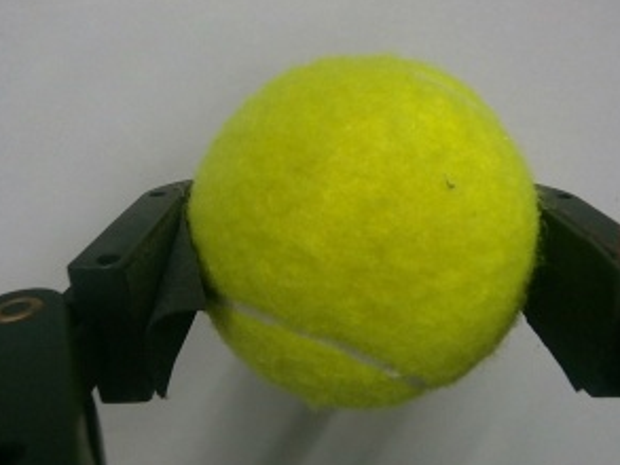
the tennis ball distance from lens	0.070 meters.
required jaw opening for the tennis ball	0.061 meters.
